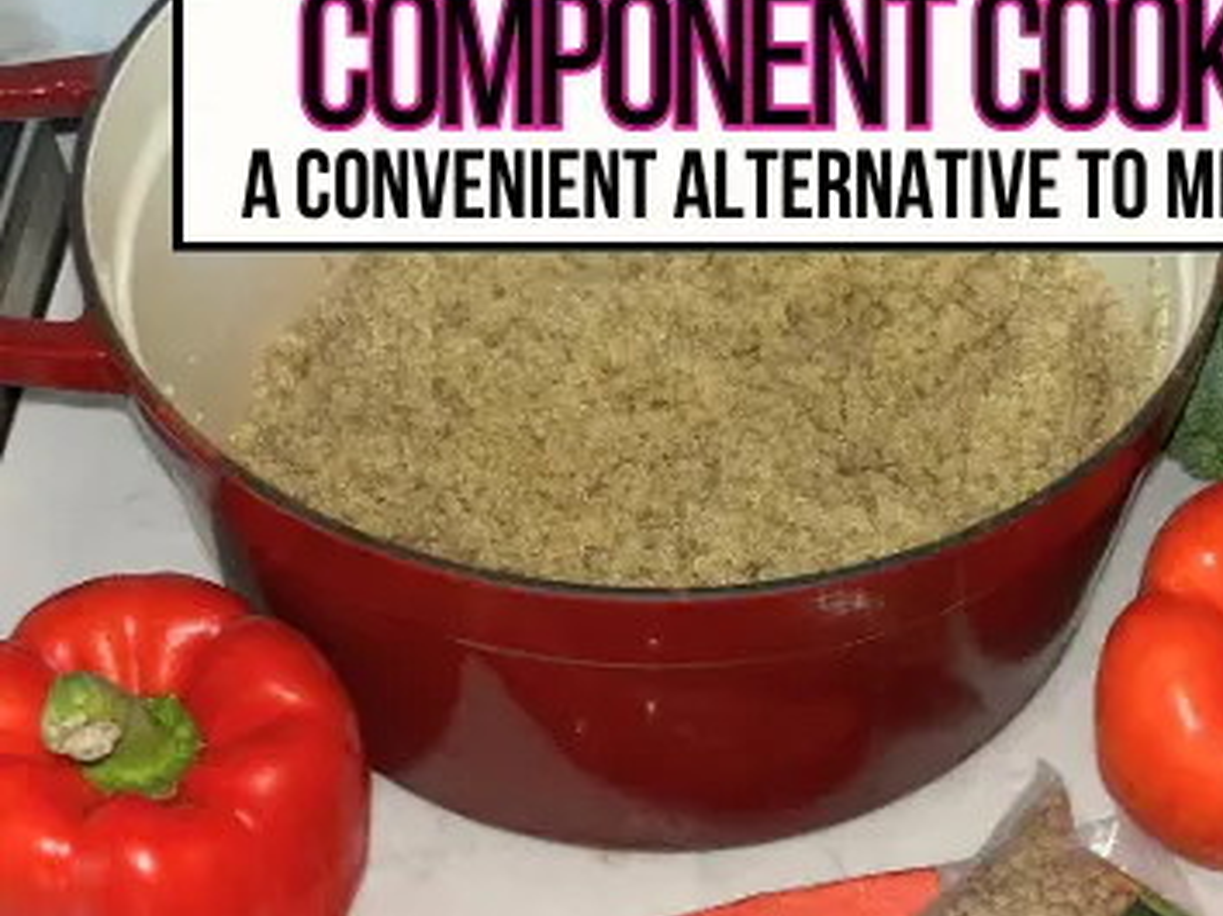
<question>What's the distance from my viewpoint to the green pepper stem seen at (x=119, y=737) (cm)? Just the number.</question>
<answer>79.0</answer>
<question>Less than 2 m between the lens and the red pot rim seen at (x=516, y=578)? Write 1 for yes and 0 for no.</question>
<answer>1</answer>
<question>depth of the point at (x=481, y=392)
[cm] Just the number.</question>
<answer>87.2</answer>
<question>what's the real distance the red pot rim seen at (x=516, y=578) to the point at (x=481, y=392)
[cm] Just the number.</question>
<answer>12.6</answer>
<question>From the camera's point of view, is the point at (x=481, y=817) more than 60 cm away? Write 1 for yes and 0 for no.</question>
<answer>1</answer>
